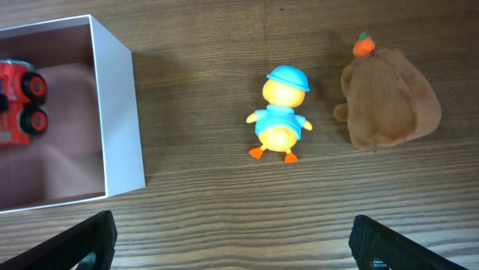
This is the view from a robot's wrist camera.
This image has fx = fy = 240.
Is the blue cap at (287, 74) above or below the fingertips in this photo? In the photo, the blue cap at (287, 74) is above the fingertips.
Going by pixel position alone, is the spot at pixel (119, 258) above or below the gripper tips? In the photo, the spot at pixel (119, 258) is below the gripper tips.
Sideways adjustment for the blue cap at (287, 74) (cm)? About 5.6 centimeters right.
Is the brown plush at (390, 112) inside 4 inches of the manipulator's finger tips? no
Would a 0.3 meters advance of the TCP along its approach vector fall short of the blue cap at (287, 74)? no
